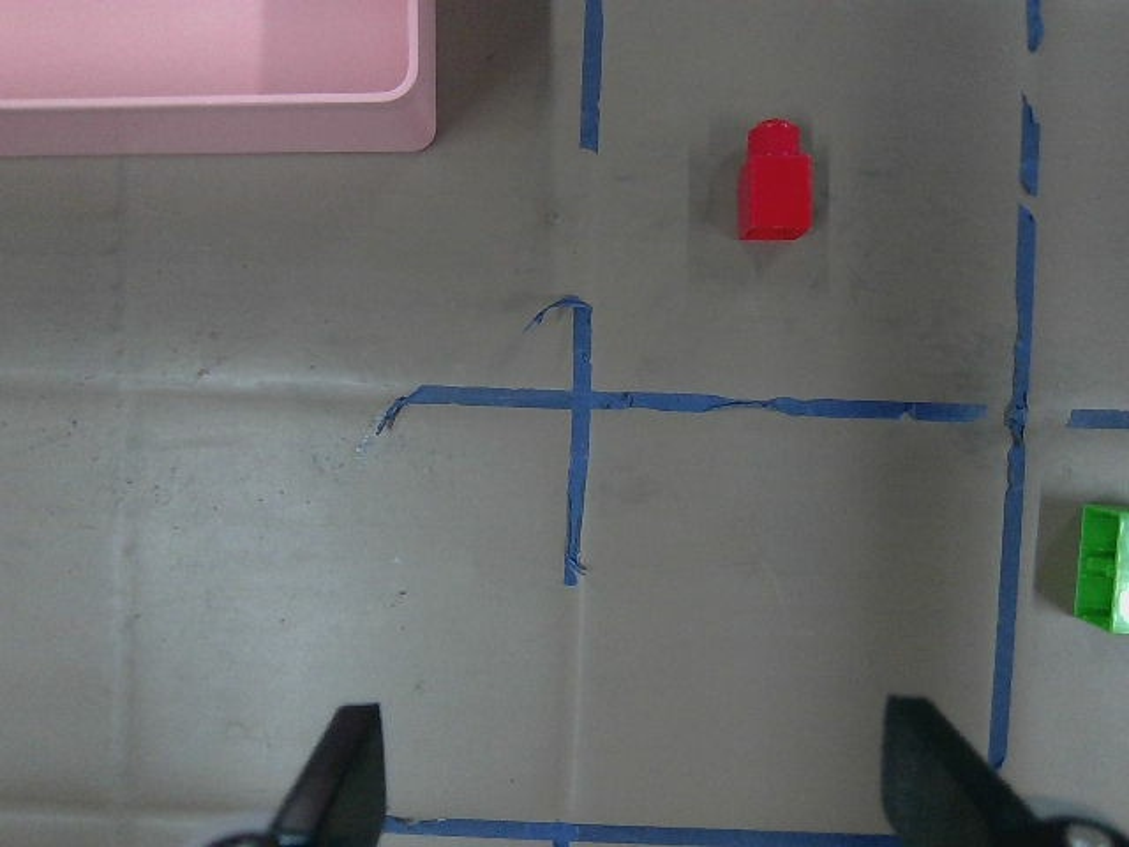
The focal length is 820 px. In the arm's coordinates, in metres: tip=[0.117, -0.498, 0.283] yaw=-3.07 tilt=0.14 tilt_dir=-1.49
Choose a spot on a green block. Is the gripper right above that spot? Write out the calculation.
Green block: at (1103, 547)
Where the gripper would land: (594, 546)
Offset right in the image: about 0.275 m
Offset up in the image: about -0.006 m
Image right, in the arm's axes = (cos(yaw), sin(yaw)) = (cos(-3.07), sin(-3.07)) = (-0.997, -0.072)
Image up, in the arm's axes = (-sin(yaw), cos(yaw)) = (0.072, -0.997)
Move = offset right * image right + offset up * image up = 0.275 * (-0.997, -0.072) + (-0.006) * (0.072, -0.997) = (-0.275, -0.014) m
Target = tip + move = (0.117, -0.498) + (-0.275, -0.014) = (-0.158, -0.512) m
Distance to move = sqrt((-0.275)^2 + (-0.014)^2) = 0.275 m
Lined up (within 0.02 m)? 0.275 >= 0.02, so no
